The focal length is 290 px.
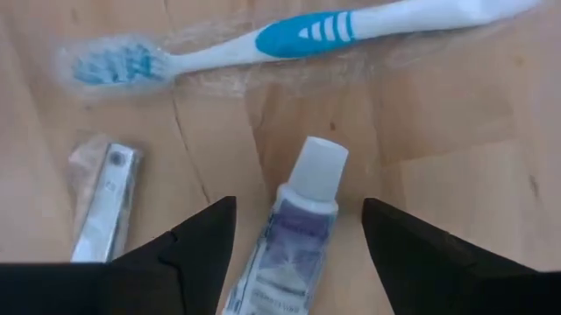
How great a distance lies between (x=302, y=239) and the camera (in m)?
0.100

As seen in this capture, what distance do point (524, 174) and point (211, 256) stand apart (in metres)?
0.112

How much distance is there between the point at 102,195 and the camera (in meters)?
0.121

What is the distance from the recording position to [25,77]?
12.0 cm

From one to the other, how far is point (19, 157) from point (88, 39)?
0.064 m

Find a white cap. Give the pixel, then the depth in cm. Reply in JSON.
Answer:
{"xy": [308, 183], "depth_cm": 10.0}

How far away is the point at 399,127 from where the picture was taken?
105 millimetres

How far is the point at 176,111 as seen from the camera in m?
0.114

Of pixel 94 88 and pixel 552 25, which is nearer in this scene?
pixel 552 25

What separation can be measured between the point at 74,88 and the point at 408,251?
0.453 ft

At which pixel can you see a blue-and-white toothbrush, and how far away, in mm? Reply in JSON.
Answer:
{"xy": [289, 35], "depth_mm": 94}

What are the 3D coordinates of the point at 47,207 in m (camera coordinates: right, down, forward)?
(-0.106, 0.023, 0.130)

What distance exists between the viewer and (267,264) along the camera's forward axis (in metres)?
0.102

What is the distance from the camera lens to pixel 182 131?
0.379ft

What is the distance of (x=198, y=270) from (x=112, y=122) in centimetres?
8.2

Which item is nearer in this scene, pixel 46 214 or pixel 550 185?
pixel 550 185

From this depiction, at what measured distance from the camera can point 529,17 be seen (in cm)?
9.4

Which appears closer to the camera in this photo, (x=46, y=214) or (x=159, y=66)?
(x=159, y=66)

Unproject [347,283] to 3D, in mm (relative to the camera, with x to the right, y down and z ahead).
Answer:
(29, 52, 118)
